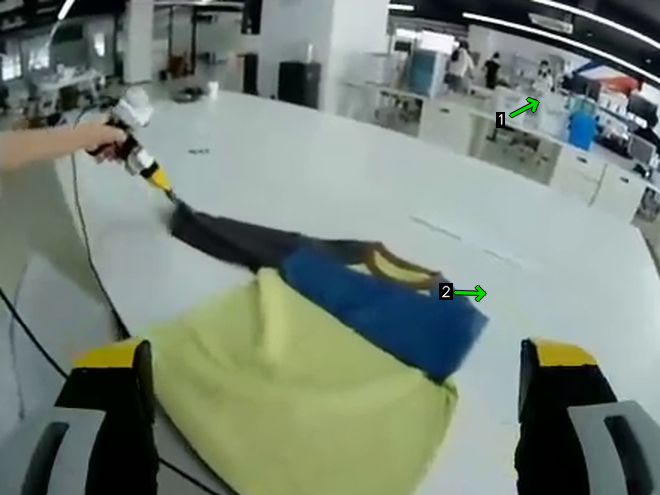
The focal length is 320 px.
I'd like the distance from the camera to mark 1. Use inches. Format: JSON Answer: {"value_in": 72.6}
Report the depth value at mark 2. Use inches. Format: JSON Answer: {"value_in": 19.3}
